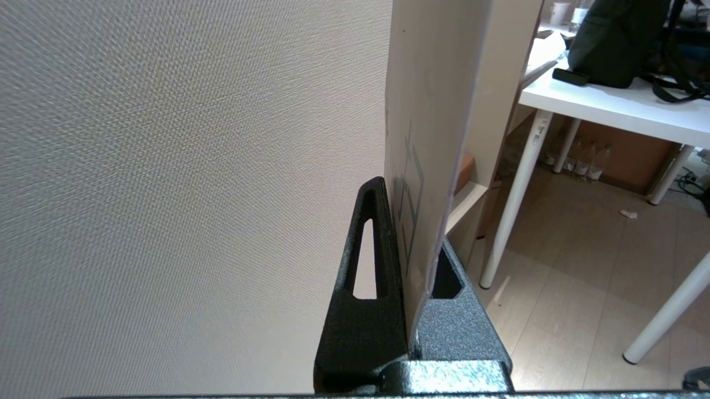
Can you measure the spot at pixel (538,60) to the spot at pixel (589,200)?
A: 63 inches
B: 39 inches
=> B
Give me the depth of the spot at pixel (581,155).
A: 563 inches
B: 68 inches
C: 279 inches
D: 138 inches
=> B
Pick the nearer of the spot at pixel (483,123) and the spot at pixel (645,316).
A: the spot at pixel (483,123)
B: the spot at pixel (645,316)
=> A
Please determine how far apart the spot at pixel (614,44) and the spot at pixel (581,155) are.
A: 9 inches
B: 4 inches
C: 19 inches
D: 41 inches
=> D
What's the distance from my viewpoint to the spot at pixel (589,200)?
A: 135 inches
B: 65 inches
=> B
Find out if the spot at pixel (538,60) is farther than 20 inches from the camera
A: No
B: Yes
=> B
